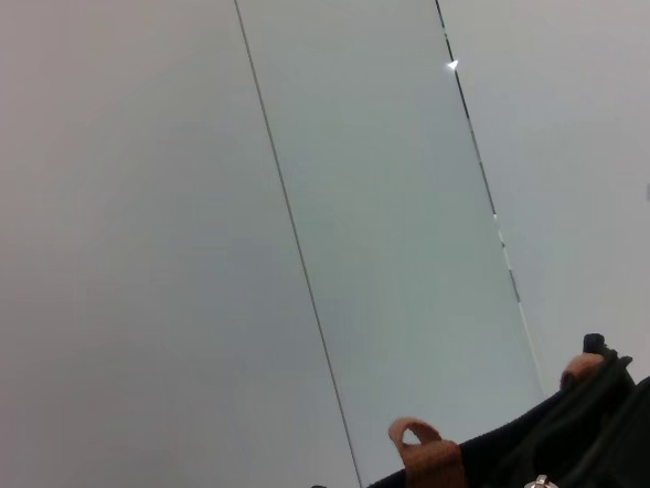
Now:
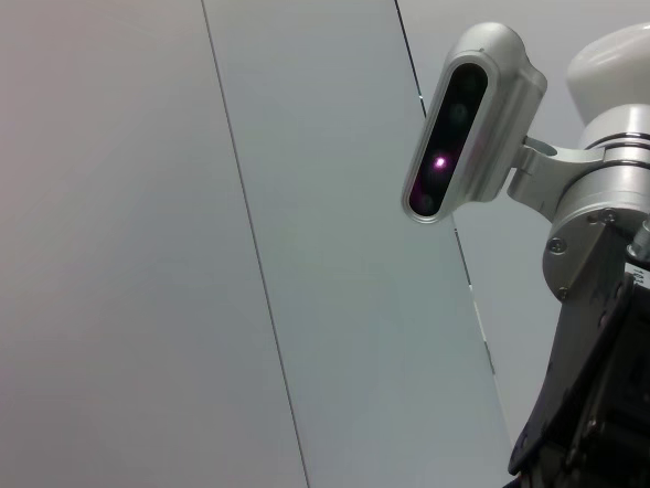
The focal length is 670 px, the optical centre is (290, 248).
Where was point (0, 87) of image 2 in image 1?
[20, 20]
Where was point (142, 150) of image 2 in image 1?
[165, 82]
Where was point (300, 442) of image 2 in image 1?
[332, 369]
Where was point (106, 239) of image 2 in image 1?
[135, 173]
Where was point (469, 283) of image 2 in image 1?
[493, 211]
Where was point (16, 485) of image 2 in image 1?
[64, 414]
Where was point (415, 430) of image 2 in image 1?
[443, 355]
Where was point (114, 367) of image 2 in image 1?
[150, 300]
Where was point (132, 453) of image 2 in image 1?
[173, 382]
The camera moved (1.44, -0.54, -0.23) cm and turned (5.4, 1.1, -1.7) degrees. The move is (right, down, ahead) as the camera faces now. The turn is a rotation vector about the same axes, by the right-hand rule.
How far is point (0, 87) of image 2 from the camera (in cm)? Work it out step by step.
Same point in image 1: (20, 20)
Lens distortion: small
Without the rotation = (20, 20) rotated by (-5.4, -1.1, 1.7) degrees = (18, 79)
Disparity in x = 18 - 0 = 18 px
Pixels from centre = 18 - 290 = -272 px
Depth = (focal length * move right - pixels from centre * move ahead) / disparity = (670 * 1.44 - (-272) * (-0.23)) / 18 = (964.8 - 62.56) / 18 = 902.24 / 18 = 50.1 cm
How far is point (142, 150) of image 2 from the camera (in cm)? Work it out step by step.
Same point in image 1: (165, 82)
Lens distortion: small
Without the rotation = (165, 82) rotated by (-5.4, -1.1, 1.7) degrees = (158, 143)
Disparity in x = 158 - 142 = 16 px
Pixels from centre = 158 - 290 = -132 px
Depth = (focal length * move right - pixels from centre * move ahead) / disparity = (670 * 1.44 - (-132) * (-0.23)) / 16 = (964.8 - 30.36) / 16 = 934.44 / 16 = 58.4 cm
